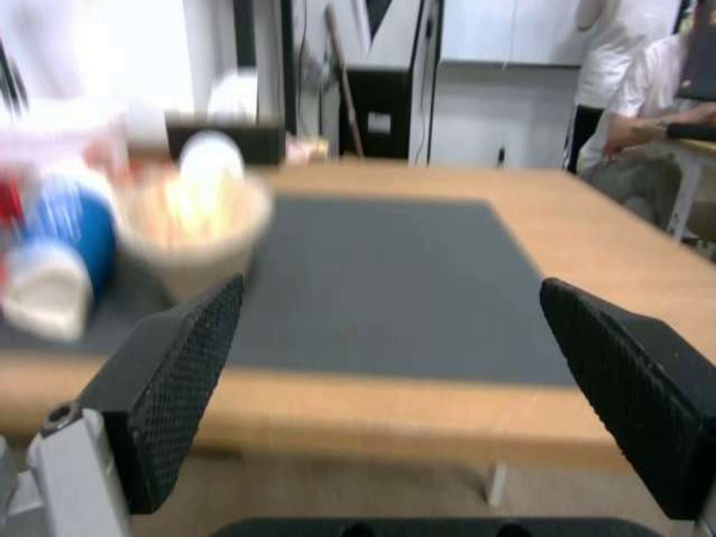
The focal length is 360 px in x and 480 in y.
Checking: how far is the dark grey mat at x=388, y=291 from my camera right now in centimeters? Digits only.
=> 36.7
How far away does the surface at x=424, y=505 sit from the point where this was shot in centimeters? Digits only.
=> 103.2
So how far is the dark grey mat at x=388, y=291 from the surface at x=600, y=336 in centimeters? Digits only.
=> 27.7
does the surface at x=158, y=63 sit closer to the lens than the surface at x=564, y=36 does
=> Yes.
